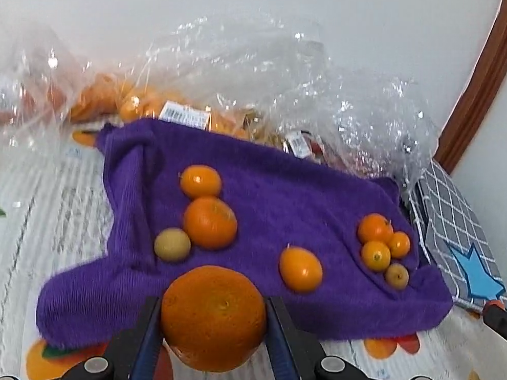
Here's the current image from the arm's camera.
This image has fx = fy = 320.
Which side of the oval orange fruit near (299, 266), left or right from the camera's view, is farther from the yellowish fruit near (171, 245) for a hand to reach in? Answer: right
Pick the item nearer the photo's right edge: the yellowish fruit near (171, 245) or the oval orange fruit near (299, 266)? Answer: the oval orange fruit
